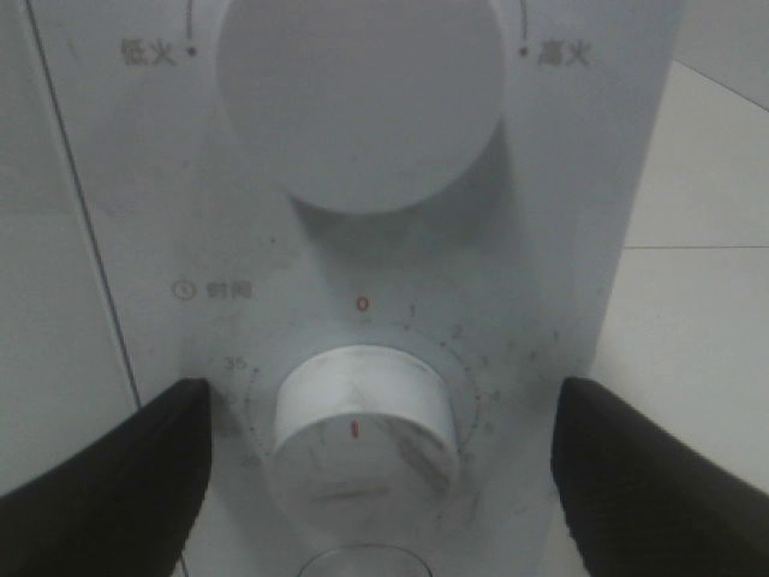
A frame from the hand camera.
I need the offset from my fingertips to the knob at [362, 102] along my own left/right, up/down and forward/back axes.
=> 0.3 cm left, then 6.4 cm up, then 2.4 cm back
